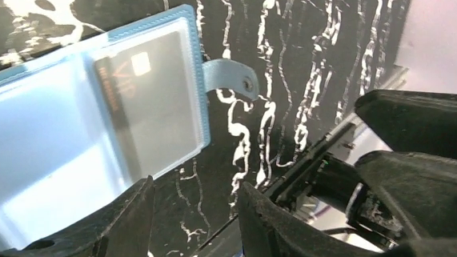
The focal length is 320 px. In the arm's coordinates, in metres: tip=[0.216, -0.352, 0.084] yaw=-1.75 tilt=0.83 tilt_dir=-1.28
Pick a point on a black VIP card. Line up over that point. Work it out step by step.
Black VIP card: pixel (142, 79)
Going straight down, the gripper lands at: (127, 142)
Error right in the picture ~ 0.013 m
Error up in the picture ~ 0.036 m
Picture right, in the arm's axes = (cos(yaw), sin(yaw)) = (cos(-1.75), sin(-1.75)) = (-0.178, -0.984)
Picture up, in the arm's axes = (-sin(yaw), cos(yaw)) = (0.984, -0.178)
Move = error right * picture right + error up * picture up = 0.013 * (-0.178, -0.984) + 0.036 * (0.984, -0.178) = (0.033, -0.019) m
New position = tip + move = (0.216, -0.352) + (0.033, -0.019) = (0.249, -0.371) m
Length of the move = sqrt(0.033**2 + (-0.019)**2) = 0.038 m
Lined up before moving (within 0.02 m)? 0.038 >= 0.02, so no
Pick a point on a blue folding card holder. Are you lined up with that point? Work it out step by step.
Blue folding card holder: pixel (54, 134)
Going straight down, the gripper lands at: (127, 142)
Error right in the picture ~ -0.039 m
Error up in the picture ~ 0.018 m
Picture right, in the arm's axes = (cos(yaw), sin(yaw)) = (cos(-1.75), sin(-1.75)) = (-0.178, -0.984)
Picture up, in the arm's axes = (-sin(yaw), cos(yaw)) = (0.984, -0.178)
Move = error right * picture right + error up * picture up = -0.039 * (-0.178, -0.984) + 0.018 * (0.984, -0.178) = (0.025, 0.035) m
New position = tip + move = (0.216, -0.352) + (0.025, 0.035) = (0.241, -0.317) m
Length of the move = sqrt(0.025**2 + 0.035**2) = 0.043 m
Lined up (within 0.02 m)? 0.043 >= 0.02, so no
